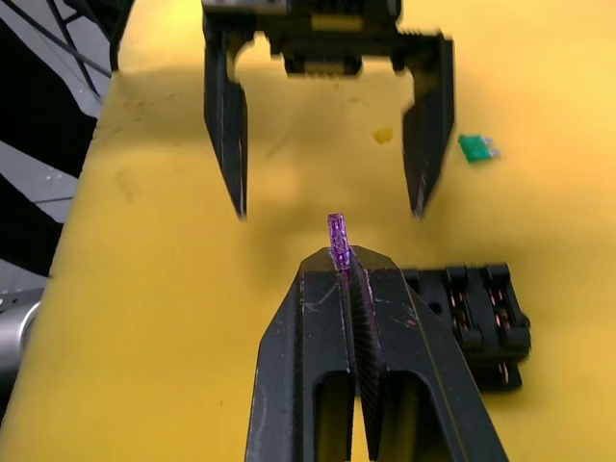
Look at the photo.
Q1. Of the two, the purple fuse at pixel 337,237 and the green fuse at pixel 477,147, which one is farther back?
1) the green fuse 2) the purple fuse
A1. 1)

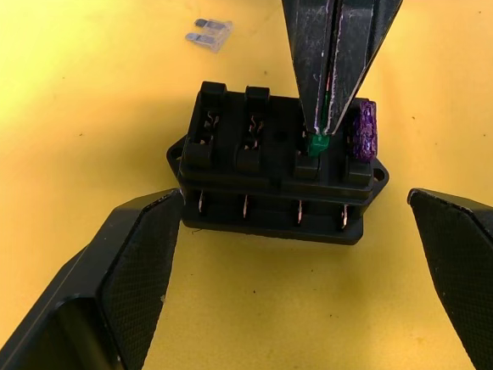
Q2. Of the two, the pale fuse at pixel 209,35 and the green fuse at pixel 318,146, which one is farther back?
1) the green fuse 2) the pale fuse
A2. 2)

